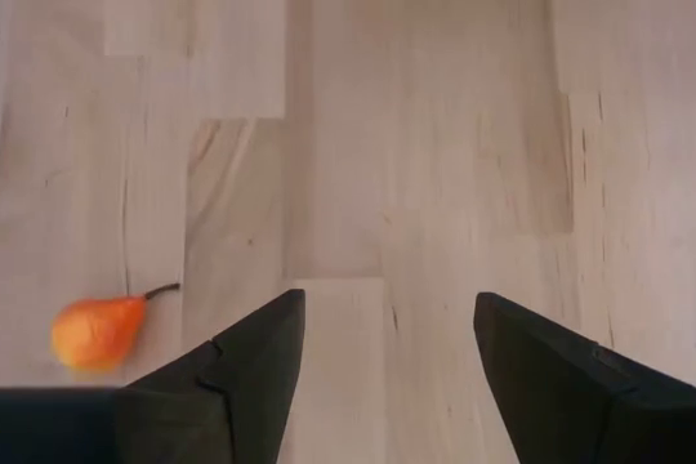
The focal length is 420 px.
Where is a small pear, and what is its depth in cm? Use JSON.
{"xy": [96, 330], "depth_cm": 16.3}
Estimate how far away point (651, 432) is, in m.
0.051
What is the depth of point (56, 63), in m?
0.207
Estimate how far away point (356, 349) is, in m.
0.189
